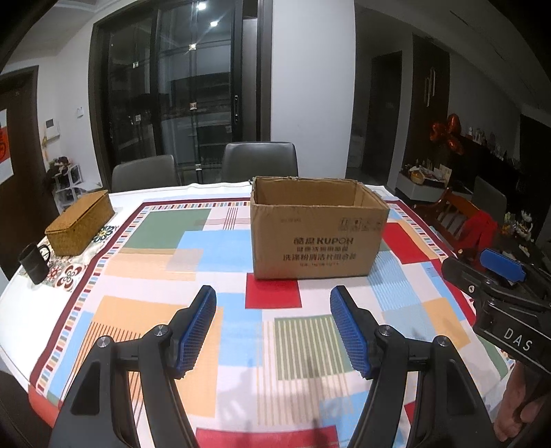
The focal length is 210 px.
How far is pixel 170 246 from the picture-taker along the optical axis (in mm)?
466

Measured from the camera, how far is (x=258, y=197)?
0.445 m

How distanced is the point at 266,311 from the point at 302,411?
17.4cm

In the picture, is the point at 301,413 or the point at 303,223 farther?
the point at 303,223

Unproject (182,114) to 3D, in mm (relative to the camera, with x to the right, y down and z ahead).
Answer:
(-699, -917, 1332)

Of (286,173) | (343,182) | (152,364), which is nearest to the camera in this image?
(152,364)

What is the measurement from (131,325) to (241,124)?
4.880 feet

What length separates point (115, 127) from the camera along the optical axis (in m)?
1.316

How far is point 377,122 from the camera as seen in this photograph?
8.943 feet

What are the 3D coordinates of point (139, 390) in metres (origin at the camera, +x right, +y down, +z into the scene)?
(-0.189, 0.221, 0.194)

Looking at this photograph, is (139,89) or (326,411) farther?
(139,89)

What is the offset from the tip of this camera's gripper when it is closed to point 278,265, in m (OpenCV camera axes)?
(0.010, 0.020, 0.235)

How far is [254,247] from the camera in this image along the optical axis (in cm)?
34.4

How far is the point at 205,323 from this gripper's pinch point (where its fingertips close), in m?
0.049

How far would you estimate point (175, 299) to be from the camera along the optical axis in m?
0.340

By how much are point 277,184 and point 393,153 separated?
274.0 centimetres

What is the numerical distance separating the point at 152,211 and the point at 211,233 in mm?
279

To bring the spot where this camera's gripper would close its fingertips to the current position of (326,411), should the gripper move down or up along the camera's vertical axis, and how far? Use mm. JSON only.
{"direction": "down", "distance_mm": 189}

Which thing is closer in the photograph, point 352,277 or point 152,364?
point 152,364

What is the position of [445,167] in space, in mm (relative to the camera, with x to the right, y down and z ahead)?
(2198, -856, 1936)

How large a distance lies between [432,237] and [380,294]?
1.080 feet

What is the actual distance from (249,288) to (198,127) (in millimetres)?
1478

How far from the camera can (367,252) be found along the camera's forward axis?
355 mm

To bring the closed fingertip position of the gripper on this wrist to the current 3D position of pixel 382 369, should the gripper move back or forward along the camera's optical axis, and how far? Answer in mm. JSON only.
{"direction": "back", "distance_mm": 74}

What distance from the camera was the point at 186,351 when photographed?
7.1cm

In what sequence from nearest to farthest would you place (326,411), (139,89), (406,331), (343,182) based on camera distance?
(326,411), (406,331), (343,182), (139,89)

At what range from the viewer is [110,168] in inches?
58.23
